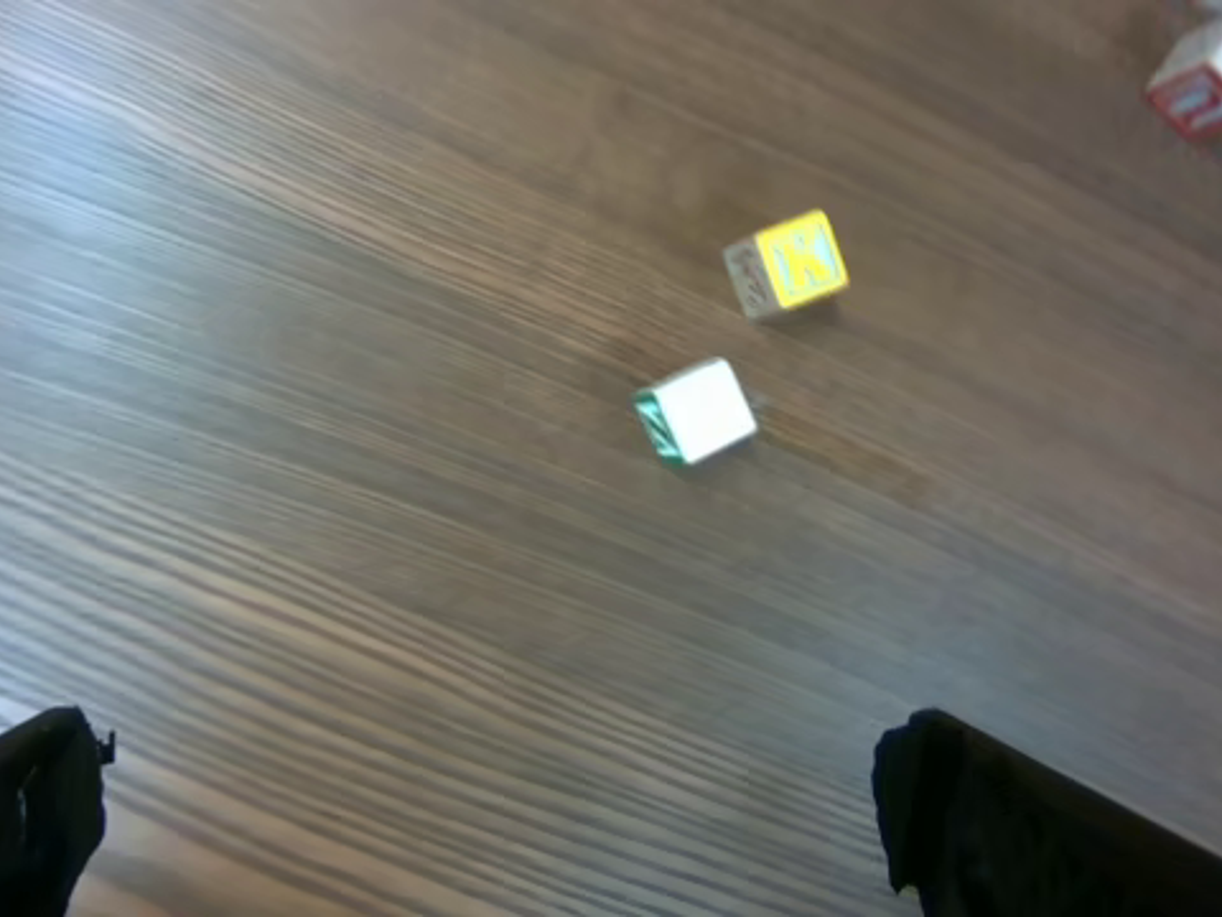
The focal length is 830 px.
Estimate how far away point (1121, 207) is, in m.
0.356
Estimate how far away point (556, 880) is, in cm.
33.0
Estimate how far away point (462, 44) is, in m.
0.316
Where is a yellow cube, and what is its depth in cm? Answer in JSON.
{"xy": [785, 263], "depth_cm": 30.5}
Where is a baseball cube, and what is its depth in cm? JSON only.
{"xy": [693, 408], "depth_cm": 29.9}
